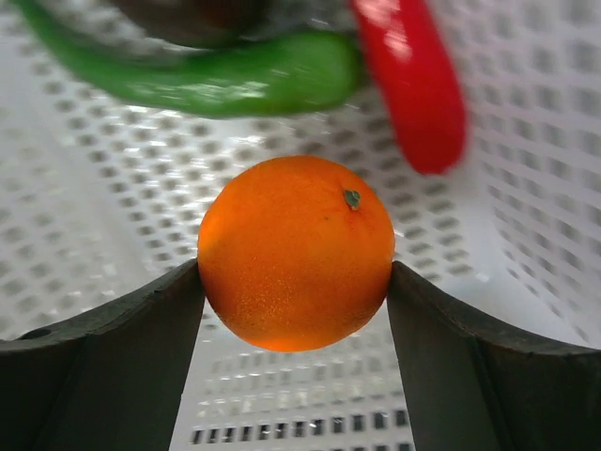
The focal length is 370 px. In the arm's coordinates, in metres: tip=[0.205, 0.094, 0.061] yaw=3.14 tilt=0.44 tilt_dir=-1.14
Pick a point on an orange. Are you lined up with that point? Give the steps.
Orange: pixel (297, 234)
Where the gripper would land: (294, 269)
Error right in the picture: about 0.006 m
Error up in the picture: about 0.027 m
Picture right, in the arm's axes = (cos(yaw), sin(yaw)) = (cos(3.14), sin(3.14)) = (-1.000, 0.002)
Picture up, in the arm's axes = (-sin(yaw), cos(yaw)) = (-0.002, -1.000)
Move = error right * picture right + error up * picture up = 0.006 * (-1.000, 0.002) + 0.027 * (-0.002, -1.000) = (-0.006, -0.027) m
New position = tip + move = (0.205, 0.094) + (-0.006, -0.027) = (0.199, 0.067) m
Distance to move = sqrt((-0.006)^2 + (-0.027)^2) = 0.028 m
Lined up (within 0.02 m)? 0.028 >= 0.02, so no
